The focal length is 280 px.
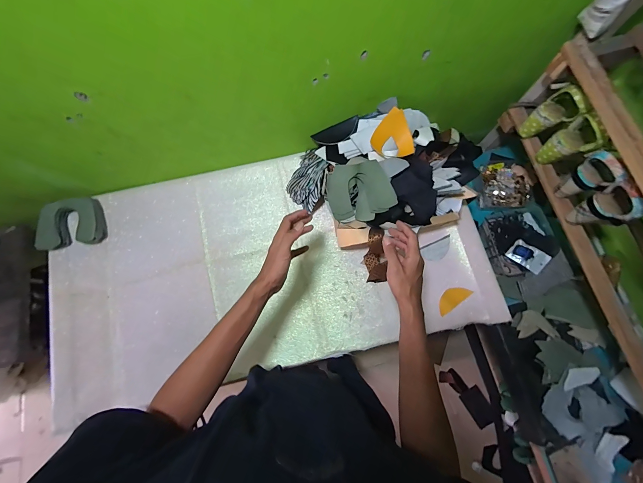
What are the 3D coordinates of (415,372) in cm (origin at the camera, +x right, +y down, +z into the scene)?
(15.0, 20.9, 45.5)

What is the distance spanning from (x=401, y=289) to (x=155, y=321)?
0.65m

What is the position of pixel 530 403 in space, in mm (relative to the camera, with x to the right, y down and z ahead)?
(604, 469, 824)

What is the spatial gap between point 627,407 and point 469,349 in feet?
2.17

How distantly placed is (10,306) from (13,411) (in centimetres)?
93.9

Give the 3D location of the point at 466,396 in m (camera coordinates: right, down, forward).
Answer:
(0.709, 0.757, 1.393)

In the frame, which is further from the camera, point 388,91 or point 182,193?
point 182,193

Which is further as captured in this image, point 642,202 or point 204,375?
point 642,202

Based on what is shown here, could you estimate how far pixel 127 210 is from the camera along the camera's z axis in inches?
32.48

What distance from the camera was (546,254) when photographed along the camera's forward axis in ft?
2.81

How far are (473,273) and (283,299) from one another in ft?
1.74

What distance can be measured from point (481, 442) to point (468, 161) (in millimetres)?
1273

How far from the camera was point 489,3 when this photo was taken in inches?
22.26

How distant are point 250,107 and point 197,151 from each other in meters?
0.20

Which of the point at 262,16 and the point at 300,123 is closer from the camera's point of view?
the point at 262,16

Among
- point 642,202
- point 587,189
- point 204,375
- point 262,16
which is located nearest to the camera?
point 204,375

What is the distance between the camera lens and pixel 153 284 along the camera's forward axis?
77.9cm

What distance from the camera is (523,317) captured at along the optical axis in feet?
2.86

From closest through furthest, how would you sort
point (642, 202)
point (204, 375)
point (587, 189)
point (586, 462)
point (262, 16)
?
point (204, 375) < point (262, 16) < point (642, 202) < point (587, 189) < point (586, 462)

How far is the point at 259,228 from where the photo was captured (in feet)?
2.75

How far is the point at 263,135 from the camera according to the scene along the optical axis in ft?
2.59

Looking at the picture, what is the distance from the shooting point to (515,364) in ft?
2.84

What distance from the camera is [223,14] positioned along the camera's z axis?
48.3 centimetres
